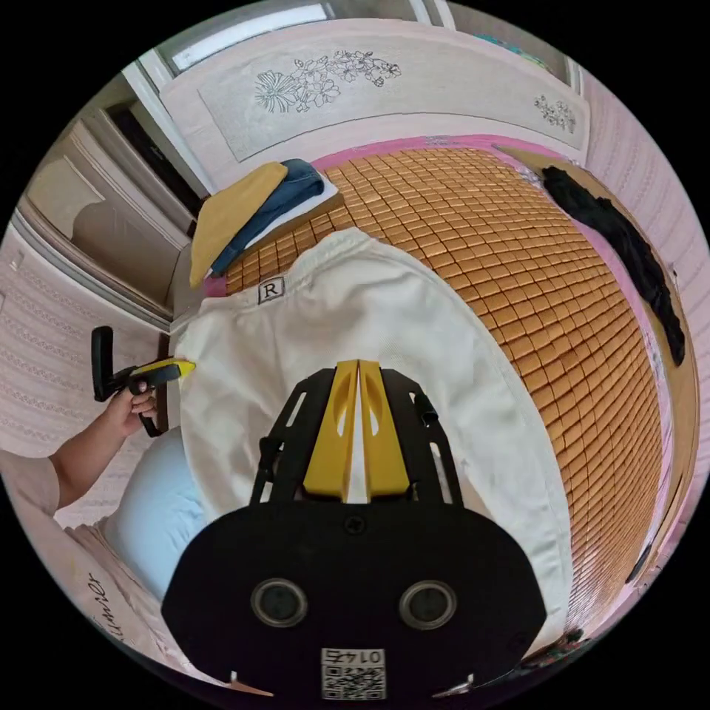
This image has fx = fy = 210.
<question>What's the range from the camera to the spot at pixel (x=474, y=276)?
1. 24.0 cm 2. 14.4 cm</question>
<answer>1</answer>
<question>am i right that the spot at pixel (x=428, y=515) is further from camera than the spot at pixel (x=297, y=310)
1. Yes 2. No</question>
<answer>2</answer>
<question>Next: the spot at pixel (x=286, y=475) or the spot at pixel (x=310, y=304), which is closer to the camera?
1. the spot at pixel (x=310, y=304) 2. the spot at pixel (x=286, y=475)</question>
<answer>2</answer>
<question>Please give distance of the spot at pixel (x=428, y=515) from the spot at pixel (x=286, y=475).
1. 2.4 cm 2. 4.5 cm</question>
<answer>2</answer>
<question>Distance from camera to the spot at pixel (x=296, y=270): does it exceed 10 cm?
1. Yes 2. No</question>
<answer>1</answer>
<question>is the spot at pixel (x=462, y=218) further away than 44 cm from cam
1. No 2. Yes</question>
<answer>1</answer>
